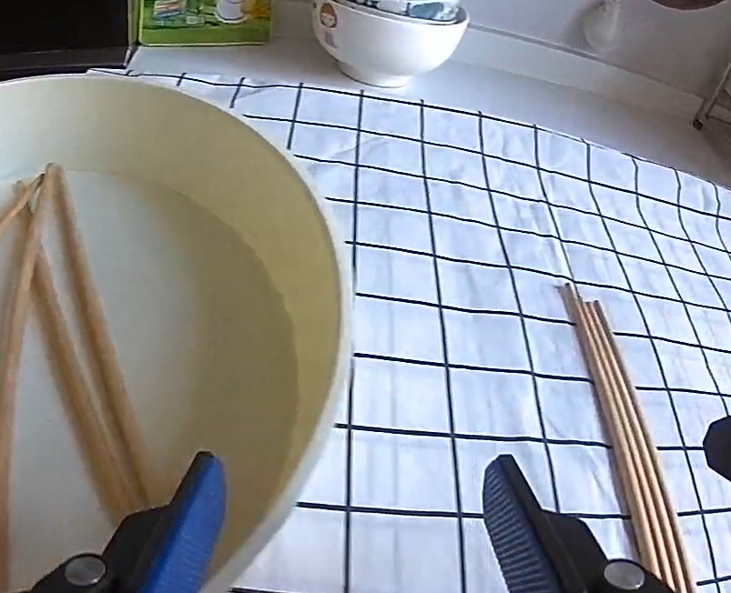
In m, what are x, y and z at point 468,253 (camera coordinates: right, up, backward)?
(0.063, 0.027, -0.336)

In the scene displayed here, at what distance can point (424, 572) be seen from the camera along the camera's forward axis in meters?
0.20

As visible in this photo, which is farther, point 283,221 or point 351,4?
point 351,4

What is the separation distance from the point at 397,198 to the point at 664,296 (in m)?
0.20

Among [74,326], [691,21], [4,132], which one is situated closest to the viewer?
[74,326]

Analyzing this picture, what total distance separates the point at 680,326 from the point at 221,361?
29.5 centimetres

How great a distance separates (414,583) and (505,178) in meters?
0.30

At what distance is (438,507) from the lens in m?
0.22

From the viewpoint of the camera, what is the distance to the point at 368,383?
25.8cm

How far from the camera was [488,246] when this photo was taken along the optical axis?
0.34m

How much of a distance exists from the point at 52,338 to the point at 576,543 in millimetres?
212

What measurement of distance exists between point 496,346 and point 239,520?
0.17 m

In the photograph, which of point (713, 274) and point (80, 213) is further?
point (713, 274)

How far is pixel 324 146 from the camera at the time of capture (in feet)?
1.25

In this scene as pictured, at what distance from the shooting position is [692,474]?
257mm

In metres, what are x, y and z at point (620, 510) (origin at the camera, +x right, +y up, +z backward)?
(0.123, -0.102, -0.234)

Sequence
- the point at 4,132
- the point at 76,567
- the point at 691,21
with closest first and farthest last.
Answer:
1. the point at 76,567
2. the point at 4,132
3. the point at 691,21

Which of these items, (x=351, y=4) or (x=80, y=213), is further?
(x=351, y=4)

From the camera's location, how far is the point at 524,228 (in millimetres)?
366

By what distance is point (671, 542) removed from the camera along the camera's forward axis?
22.1 cm

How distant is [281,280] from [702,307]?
11.94 inches

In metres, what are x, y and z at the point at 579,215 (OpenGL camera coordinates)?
(0.160, 0.062, -0.394)

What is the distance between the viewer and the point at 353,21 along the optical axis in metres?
0.40
